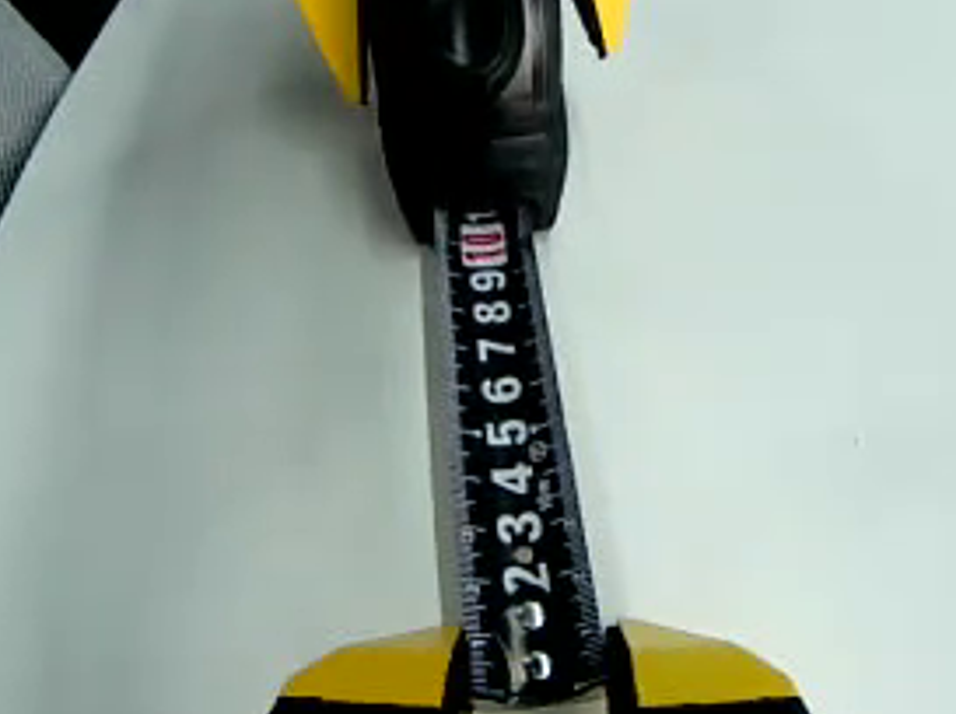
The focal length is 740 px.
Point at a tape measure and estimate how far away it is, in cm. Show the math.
Position in the image: (516, 516)
Edge pixels: (448, 464), (566, 447)
Apparent size = sqrt((566 - 448)^2 + (464 - 447)^2) = 119 px
Physical size ≈ 2.2 cm
Depth = focal length * physical size / apparent size = 740 * 2.2 / 119 = 13.7 cm
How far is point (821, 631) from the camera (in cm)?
12.3
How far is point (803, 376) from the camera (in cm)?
16.0
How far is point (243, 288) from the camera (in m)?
0.186
